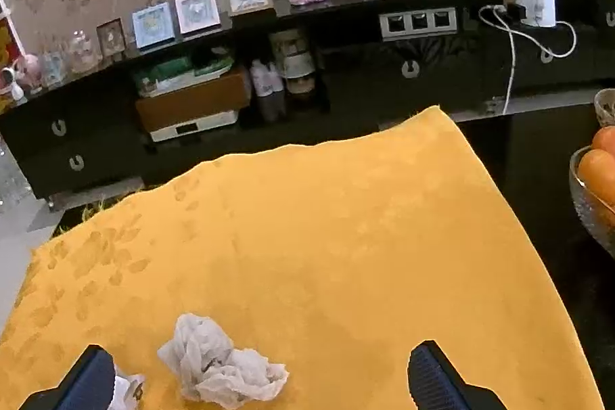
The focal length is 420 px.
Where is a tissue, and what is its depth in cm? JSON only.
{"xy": [218, 361], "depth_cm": 27.5}
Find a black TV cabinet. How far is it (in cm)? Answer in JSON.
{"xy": [333, 67], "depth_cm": 107.3}
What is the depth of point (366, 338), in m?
0.290
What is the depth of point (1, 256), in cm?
131.5
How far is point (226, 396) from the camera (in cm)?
25.9
